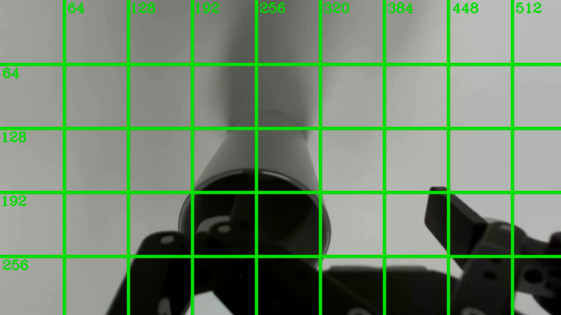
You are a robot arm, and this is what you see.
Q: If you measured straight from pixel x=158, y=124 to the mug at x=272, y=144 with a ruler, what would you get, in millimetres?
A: 136 millimetres
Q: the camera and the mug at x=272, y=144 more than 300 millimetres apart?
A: no
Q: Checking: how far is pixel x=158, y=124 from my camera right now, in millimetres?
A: 285 millimetres
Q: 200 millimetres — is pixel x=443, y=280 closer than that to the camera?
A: yes
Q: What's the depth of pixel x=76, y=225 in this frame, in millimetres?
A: 336 millimetres
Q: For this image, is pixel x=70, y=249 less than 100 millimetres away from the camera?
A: no
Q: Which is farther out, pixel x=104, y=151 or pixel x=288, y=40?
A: pixel x=104, y=151
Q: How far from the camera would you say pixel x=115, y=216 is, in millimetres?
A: 330 millimetres
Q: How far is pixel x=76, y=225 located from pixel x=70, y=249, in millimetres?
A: 35 millimetres
